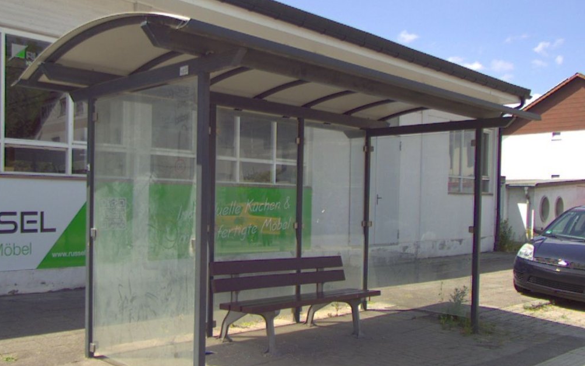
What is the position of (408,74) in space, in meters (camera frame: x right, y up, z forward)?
(0.85, 0.79, 4.70)

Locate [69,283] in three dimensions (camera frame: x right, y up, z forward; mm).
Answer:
(-3180, -1386, 7839)

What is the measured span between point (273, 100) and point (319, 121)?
1.45 m

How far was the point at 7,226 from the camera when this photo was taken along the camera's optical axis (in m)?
7.23

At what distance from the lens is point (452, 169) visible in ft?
57.9

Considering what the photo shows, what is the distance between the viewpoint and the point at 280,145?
1792cm

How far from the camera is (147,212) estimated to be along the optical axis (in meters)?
9.00

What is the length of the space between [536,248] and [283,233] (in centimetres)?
431

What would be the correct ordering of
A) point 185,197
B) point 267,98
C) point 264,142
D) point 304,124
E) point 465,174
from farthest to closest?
point 264,142 > point 465,174 > point 185,197 > point 304,124 > point 267,98

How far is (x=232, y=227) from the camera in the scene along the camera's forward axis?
1050 cm

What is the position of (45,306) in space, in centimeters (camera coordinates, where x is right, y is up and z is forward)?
(-298, -143, 657)

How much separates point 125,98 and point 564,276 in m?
7.48

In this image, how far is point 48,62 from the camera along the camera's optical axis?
170 inches

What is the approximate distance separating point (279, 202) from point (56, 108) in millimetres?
4986

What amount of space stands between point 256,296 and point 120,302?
190 cm

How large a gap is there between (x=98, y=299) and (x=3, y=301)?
1.19 meters

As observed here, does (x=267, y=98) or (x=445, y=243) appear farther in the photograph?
(x=445, y=243)

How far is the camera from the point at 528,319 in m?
7.70

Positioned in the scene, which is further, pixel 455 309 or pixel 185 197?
pixel 185 197

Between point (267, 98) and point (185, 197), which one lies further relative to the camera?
point (185, 197)

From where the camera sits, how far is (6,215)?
7250 millimetres

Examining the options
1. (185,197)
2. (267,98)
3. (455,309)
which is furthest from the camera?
(185,197)

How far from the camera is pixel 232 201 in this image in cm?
1049
